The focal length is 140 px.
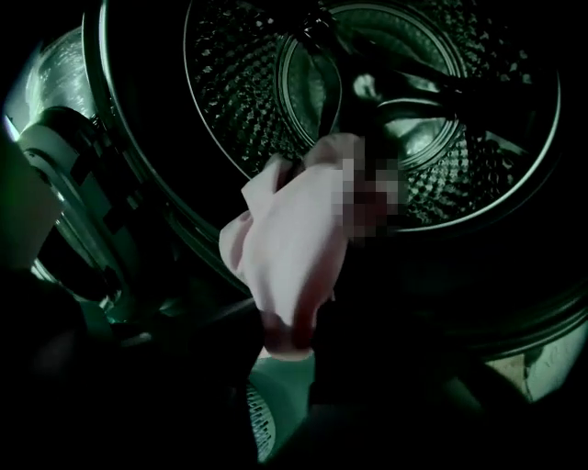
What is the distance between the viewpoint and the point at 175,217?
155 mm
